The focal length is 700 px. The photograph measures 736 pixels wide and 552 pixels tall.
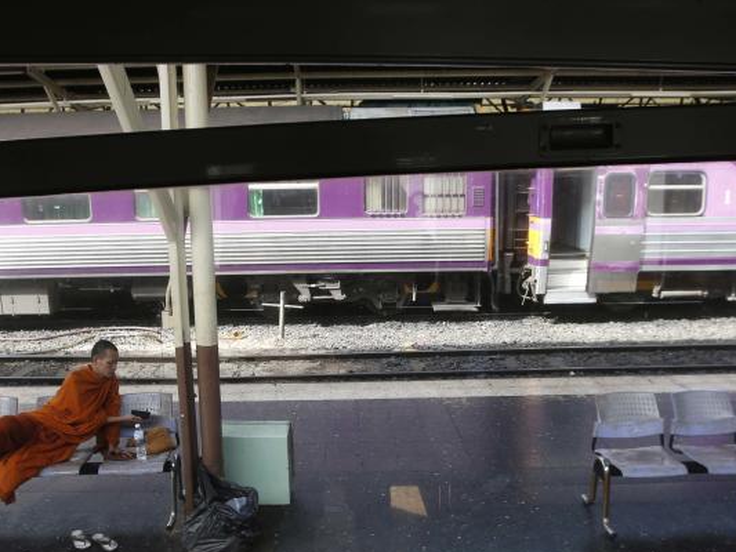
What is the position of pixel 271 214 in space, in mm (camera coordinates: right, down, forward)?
(-1556, -970, 11115)

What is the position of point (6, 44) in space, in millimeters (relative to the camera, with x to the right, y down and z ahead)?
(-795, -509, 1491)

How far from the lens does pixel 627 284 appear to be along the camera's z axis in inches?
461

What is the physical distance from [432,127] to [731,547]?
443 centimetres

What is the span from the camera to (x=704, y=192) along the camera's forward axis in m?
11.6

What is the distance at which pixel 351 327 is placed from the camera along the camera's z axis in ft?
36.1

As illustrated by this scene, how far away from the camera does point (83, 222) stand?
35.7 ft

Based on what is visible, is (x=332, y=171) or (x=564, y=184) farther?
(x=564, y=184)

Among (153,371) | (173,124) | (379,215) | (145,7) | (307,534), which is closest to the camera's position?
(145,7)

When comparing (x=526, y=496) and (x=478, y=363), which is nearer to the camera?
(x=526, y=496)

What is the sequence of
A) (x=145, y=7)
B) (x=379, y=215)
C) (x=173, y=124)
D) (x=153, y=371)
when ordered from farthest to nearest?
1. (x=379, y=215)
2. (x=153, y=371)
3. (x=173, y=124)
4. (x=145, y=7)

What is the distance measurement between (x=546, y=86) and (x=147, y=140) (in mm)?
4780

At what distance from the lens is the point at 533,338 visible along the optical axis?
33.5 ft

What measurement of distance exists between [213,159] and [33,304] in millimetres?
11006

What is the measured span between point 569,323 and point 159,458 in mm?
7773

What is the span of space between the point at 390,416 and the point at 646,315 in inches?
252

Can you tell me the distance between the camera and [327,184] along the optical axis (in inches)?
438

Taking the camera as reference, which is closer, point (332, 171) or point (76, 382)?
point (332, 171)

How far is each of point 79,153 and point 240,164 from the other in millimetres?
361

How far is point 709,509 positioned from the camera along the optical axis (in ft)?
17.5

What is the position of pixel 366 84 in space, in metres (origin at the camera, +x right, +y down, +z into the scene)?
(-0.04, -1.78, 6.72)

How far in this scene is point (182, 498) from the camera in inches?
198

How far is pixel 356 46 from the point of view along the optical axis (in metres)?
1.58
